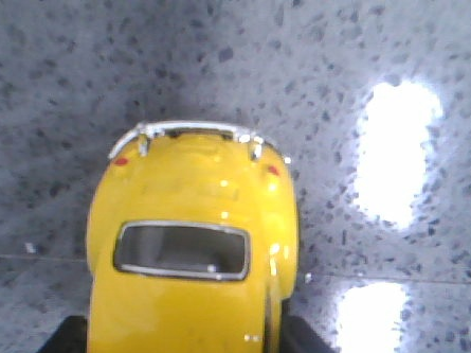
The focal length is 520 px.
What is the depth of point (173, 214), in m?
0.100
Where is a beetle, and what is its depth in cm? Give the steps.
Pixel: (182, 203)
Endpoints: (89, 315), (280, 315)
Span in pixels = 280 - 89 = 191 px
True span ~ 3.7 cm
Depth = focal length * true span / span in pixels = 520 * 3.7 / 191 = 10.1 cm
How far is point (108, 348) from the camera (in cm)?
9.6
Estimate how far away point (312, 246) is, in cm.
13.1
